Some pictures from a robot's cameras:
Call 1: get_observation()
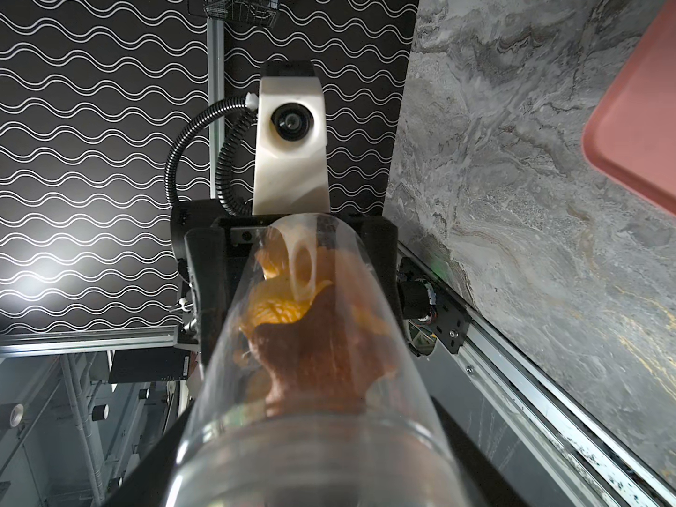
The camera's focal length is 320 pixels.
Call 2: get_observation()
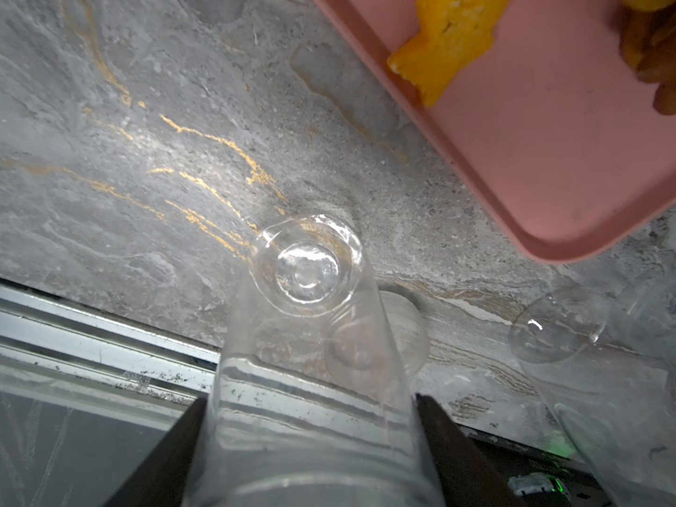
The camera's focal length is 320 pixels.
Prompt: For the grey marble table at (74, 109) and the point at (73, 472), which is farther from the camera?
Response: The point at (73, 472).

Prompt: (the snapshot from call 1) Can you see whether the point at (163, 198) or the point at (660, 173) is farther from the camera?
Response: The point at (163, 198).

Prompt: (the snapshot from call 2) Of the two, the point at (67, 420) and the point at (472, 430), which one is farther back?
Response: The point at (472, 430).

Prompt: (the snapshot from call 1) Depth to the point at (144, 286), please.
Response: ~70.0 centimetres.

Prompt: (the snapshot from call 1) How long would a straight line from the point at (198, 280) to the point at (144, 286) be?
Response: ~68.9 centimetres.

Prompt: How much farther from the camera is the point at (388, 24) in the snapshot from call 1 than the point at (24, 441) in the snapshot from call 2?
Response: 43.4 centimetres.

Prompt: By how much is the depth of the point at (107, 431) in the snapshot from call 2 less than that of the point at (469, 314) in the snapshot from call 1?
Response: 26.5 centimetres.

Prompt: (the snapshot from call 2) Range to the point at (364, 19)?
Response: ~12.1 centimetres.

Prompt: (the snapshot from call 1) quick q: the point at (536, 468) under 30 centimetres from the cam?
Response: No.

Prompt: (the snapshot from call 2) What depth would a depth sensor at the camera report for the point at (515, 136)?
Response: ~15.1 centimetres.

